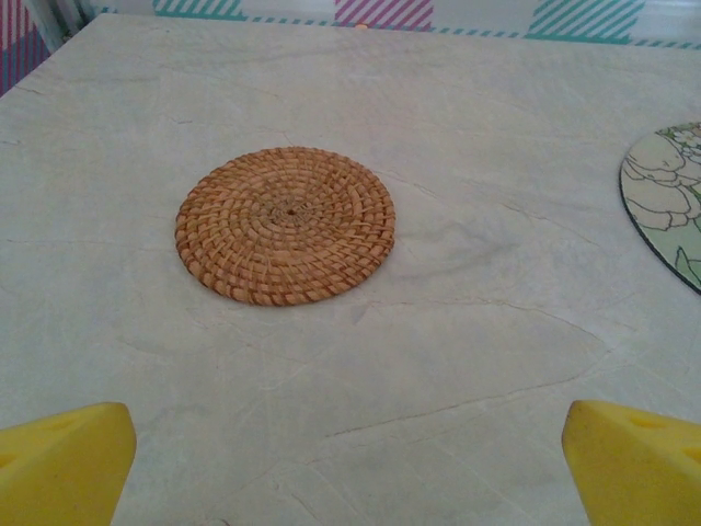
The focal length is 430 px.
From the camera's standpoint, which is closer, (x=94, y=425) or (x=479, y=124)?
(x=94, y=425)

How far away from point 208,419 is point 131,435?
0.06 metres

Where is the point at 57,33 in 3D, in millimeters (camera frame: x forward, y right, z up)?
(401, -270, 217)

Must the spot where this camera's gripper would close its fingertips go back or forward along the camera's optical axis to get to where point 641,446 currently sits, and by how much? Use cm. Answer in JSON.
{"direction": "back", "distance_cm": 2.2}

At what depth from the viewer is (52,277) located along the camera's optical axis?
0.19 m

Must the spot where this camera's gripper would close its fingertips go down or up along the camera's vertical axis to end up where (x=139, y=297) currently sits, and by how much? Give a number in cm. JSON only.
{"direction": "up", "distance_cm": 2.1}

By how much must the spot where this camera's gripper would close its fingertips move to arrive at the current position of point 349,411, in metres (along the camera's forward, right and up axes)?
(0.062, 0.001, -0.018)

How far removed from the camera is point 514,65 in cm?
32.5

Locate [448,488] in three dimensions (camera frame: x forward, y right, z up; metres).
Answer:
(0.139, 0.034, -0.073)

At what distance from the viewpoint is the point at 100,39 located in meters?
0.35

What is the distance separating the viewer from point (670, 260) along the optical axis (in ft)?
0.66

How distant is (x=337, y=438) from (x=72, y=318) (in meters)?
0.12

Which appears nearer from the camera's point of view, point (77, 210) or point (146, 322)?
point (146, 322)

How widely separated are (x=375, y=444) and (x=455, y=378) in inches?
1.56

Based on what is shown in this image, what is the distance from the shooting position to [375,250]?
0.647 ft

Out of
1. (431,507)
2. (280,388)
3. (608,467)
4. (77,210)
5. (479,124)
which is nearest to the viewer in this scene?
(608,467)

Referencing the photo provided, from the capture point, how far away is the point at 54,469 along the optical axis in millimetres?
70

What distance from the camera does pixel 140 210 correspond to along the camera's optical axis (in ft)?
0.72

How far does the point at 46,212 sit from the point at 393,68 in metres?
0.24

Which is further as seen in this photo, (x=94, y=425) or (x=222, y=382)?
(x=222, y=382)

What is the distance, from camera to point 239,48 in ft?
1.10

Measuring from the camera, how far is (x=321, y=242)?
200mm

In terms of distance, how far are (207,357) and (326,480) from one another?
0.07 m

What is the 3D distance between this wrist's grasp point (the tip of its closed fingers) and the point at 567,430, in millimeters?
48

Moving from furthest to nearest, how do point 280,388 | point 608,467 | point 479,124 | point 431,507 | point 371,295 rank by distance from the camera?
point 479,124 → point 371,295 → point 280,388 → point 431,507 → point 608,467

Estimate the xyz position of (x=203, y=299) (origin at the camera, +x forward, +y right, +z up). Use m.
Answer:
(0.183, -0.060, -0.015)

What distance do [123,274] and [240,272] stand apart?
0.178 ft
